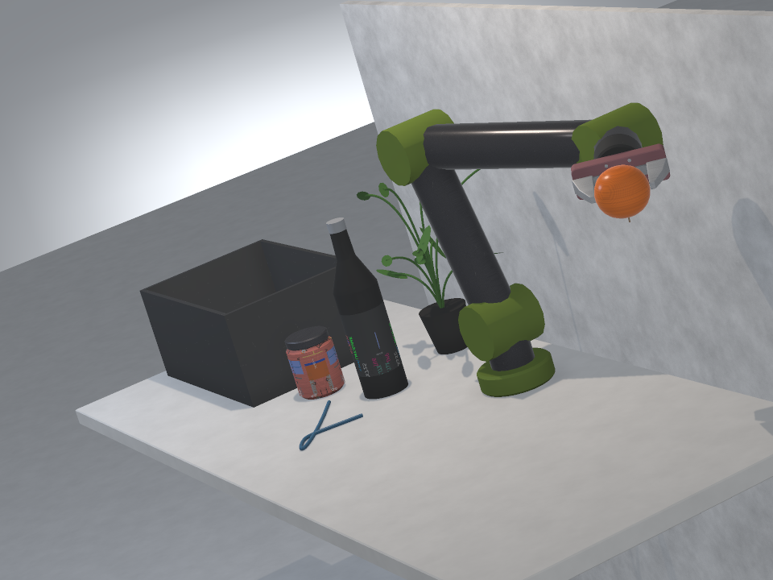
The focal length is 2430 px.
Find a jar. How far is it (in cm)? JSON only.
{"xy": [314, 362], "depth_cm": 406.5}
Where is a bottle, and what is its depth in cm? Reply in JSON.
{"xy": [365, 320], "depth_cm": 395.7}
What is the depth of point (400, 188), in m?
4.677
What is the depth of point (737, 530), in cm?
403.1
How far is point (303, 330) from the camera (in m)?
4.115
